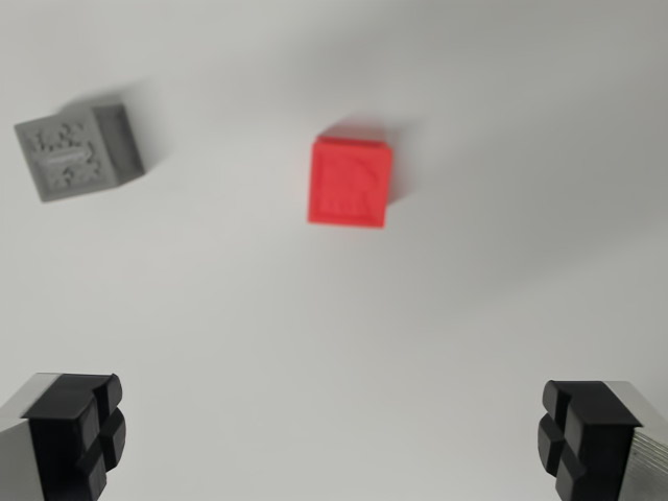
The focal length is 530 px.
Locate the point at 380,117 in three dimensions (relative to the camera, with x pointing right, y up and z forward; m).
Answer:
(0.028, 0.100, 0.391)

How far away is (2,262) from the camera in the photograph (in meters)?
0.430

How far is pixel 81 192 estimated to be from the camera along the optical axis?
0.360m

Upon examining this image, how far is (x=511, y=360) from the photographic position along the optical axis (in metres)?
0.449

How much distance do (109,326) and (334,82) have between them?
27.1cm

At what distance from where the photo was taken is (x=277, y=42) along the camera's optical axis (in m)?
0.377

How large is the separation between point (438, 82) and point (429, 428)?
0.957 ft

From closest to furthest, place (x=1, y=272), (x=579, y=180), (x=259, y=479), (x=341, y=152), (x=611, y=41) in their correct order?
(x=341, y=152) → (x=611, y=41) → (x=579, y=180) → (x=1, y=272) → (x=259, y=479)

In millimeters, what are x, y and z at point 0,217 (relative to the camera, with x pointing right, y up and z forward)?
(-268, 27, 419)

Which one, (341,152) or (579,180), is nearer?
(341,152)

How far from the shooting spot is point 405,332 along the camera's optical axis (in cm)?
44.2

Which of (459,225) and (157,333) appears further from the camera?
(157,333)

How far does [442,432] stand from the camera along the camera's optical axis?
471 mm

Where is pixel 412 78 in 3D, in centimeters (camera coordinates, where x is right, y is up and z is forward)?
(5.1, 12.5, 38.3)

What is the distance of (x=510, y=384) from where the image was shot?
0.456 metres

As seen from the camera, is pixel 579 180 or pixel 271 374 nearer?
pixel 579 180

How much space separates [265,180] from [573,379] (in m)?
0.307

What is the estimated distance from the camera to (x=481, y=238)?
417 mm

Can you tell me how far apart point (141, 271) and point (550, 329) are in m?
0.339

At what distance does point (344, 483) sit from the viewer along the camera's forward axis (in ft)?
1.603

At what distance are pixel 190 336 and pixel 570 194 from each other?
32.6 centimetres

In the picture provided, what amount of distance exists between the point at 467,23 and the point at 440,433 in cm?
33.6

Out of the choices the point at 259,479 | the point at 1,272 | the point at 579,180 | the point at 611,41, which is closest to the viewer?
the point at 611,41
